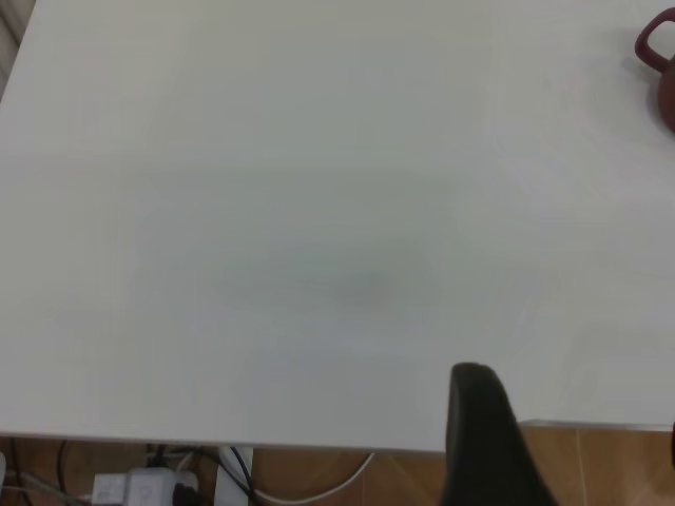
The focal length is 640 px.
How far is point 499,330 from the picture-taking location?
48.7 cm

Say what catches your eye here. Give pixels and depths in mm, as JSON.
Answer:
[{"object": "power strip", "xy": [138, 488], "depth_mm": 1027}]

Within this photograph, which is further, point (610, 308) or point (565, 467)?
point (565, 467)

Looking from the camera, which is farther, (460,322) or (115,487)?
(115,487)

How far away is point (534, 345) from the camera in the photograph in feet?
1.582

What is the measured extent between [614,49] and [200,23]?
15.15 inches

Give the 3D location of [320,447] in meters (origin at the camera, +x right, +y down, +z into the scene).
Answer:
(-0.017, 0.130, 0.451)

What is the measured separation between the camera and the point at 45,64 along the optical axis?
1.932 ft

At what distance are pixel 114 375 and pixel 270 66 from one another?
0.996 feet

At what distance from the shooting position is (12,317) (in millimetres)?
488

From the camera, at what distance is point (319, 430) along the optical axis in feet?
1.493

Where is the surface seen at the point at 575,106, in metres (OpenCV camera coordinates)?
(0.203, -0.136, 0.574)

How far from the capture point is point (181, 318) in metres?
0.489

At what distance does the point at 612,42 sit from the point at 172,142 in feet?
1.351

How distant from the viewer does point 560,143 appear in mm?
558

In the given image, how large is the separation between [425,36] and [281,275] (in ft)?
0.902

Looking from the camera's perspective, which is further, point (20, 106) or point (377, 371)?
point (20, 106)

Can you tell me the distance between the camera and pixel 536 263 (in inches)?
20.11
